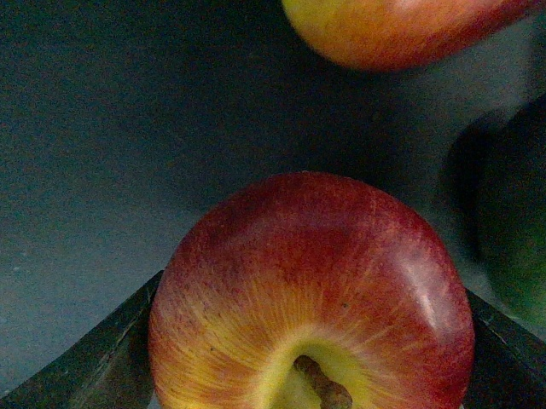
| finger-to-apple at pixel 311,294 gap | 37mm. |
